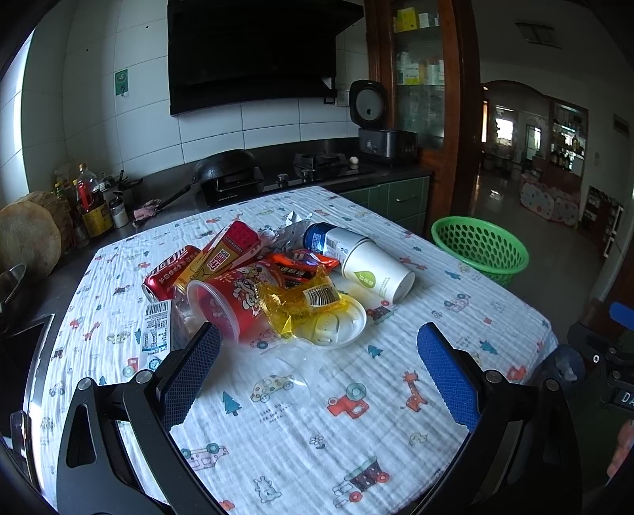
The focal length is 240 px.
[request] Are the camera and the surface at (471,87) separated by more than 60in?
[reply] no
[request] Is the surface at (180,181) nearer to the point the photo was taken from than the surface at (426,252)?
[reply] no
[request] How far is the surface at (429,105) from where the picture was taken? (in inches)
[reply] About 42.8in from the camera.
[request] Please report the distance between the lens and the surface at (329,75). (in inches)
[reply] Maybe 42.9in.
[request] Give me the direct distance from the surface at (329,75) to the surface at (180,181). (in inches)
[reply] About 38.7in, straight-line.
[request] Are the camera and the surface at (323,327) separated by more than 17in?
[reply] no
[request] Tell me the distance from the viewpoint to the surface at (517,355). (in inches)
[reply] It's about 8.5in away.
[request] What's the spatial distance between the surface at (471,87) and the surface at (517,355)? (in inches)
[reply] It comes to 52.2in.
